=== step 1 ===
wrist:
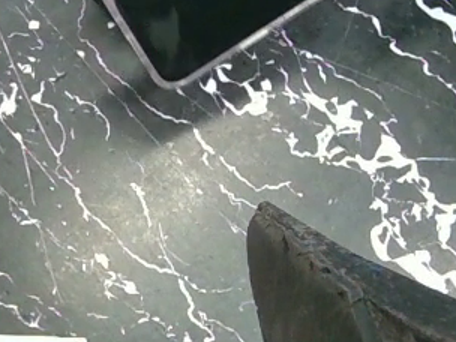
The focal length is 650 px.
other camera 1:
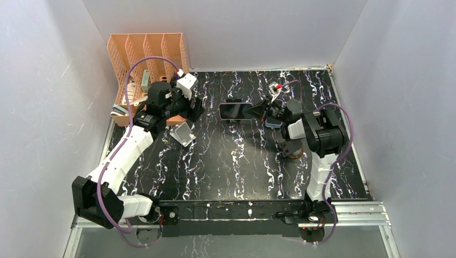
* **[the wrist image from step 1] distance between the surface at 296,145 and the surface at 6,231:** 18.0 centimeters
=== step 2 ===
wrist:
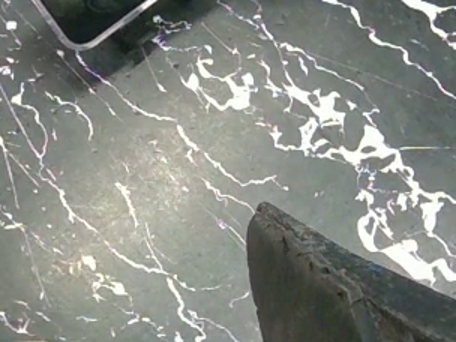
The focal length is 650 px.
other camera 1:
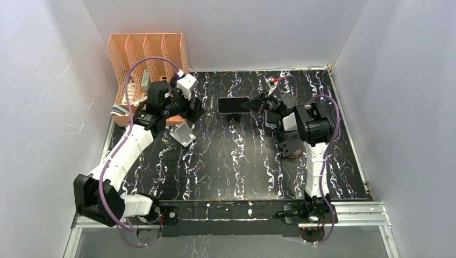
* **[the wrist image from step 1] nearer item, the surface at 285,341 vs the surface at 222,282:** the surface at 285,341
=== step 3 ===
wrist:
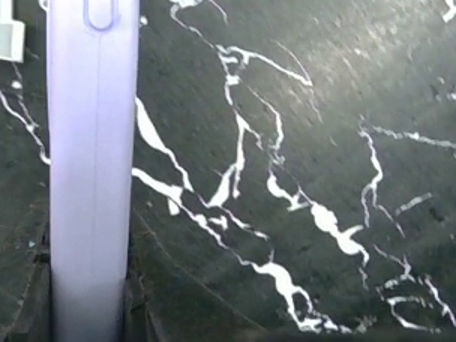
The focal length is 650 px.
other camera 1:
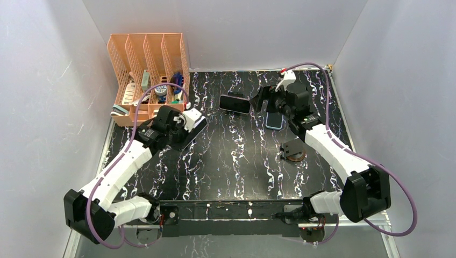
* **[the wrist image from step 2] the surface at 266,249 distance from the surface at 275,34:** 29.8 centimeters
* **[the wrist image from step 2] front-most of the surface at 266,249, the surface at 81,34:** the surface at 266,249
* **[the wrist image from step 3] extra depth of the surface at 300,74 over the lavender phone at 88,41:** 20.0 centimeters
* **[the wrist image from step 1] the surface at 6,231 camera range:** 36.4 centimeters
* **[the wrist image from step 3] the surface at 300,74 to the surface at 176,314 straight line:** 20.9 centimeters
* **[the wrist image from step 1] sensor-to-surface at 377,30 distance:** 43.1 centimeters
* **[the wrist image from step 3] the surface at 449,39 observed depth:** 28.3 centimeters
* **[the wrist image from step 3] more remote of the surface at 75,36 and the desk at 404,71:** the desk at 404,71
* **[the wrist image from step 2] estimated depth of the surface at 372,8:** 43.2 centimeters
